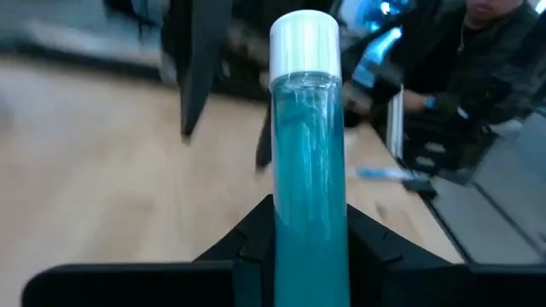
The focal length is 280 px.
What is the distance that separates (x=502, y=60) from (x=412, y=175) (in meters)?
0.77

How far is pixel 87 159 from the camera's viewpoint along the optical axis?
33.3 centimetres

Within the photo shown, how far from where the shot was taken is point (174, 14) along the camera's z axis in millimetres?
142

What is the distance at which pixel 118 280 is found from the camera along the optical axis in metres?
0.04

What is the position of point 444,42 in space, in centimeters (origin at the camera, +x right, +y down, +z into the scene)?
(68.4, -46.2, 110.8)

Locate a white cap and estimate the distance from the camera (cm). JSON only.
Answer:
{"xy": [304, 38], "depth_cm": 8.8}

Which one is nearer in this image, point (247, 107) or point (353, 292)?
point (353, 292)

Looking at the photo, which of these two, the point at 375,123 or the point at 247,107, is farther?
the point at 375,123

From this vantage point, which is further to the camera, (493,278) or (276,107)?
(276,107)

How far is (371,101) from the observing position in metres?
0.19

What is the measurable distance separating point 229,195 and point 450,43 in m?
1.18

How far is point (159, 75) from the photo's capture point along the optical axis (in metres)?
0.53

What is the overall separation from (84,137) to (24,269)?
18.9 centimetres

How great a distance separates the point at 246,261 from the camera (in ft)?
0.19

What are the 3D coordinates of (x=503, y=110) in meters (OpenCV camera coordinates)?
(0.509, -0.102, 0.608)

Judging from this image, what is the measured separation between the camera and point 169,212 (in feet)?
0.97

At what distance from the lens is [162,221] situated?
28.7 cm

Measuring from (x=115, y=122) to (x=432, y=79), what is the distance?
3.996 feet
